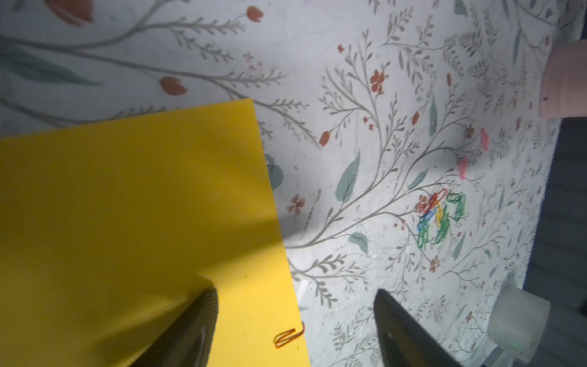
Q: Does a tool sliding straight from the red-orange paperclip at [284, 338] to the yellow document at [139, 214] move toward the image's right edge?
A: no
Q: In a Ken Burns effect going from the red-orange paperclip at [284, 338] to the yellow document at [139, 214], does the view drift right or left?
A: left
